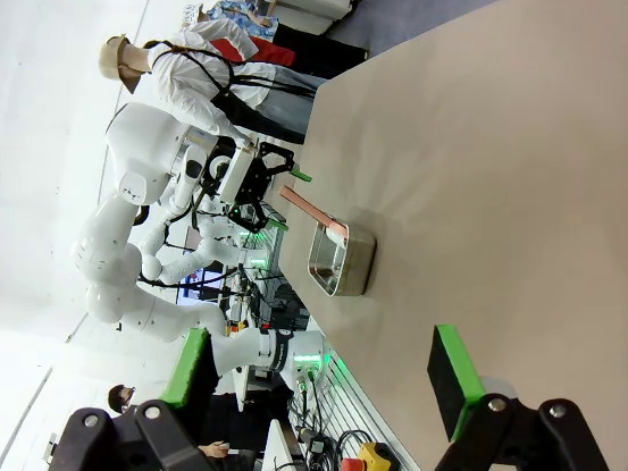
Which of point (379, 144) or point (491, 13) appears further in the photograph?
point (379, 144)

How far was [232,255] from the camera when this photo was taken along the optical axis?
2212 millimetres

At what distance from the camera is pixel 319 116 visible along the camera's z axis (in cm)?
117.3

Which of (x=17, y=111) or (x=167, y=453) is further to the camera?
(x=17, y=111)

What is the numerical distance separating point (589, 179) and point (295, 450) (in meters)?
1.239

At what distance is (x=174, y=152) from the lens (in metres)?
0.605

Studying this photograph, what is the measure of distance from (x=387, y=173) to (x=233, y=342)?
0.674m

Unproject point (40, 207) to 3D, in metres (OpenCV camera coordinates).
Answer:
(-3.194, -0.317, 4.049)

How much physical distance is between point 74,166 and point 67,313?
1.766 m

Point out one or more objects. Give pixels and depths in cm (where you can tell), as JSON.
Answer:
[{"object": "pan", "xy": [343, 260]}, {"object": "table", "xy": [533, 178], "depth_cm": 37.0}]

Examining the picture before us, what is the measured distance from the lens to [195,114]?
1.499 meters

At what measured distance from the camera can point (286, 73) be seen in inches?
65.57

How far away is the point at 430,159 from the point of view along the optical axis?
0.561 metres

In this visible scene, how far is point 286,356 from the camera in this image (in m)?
1.155

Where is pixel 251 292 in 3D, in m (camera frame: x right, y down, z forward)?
(-0.377, 0.342, 2.443)

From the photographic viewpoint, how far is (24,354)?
3.341 meters

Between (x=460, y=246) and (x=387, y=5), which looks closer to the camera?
(x=460, y=246)

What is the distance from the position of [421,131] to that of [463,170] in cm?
13.9
